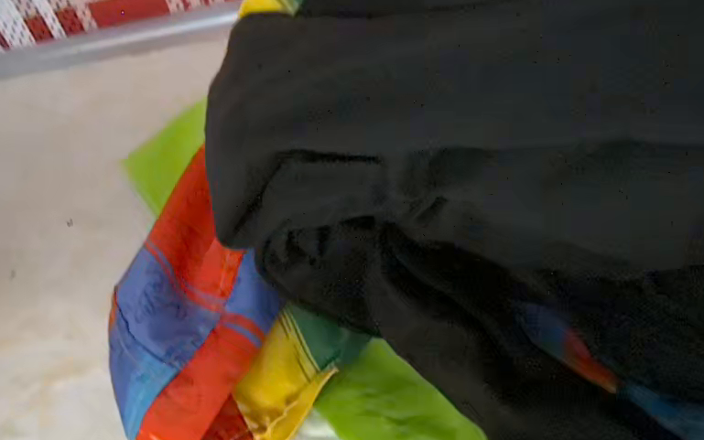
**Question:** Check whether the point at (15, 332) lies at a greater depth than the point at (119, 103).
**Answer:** no

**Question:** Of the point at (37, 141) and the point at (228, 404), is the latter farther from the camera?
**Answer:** no

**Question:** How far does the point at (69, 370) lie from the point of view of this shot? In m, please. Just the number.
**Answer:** 0.335

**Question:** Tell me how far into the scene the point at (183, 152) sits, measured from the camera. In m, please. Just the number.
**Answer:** 0.369

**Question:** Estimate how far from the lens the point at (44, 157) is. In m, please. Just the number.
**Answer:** 0.421

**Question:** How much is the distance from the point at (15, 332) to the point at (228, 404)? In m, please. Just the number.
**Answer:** 0.200

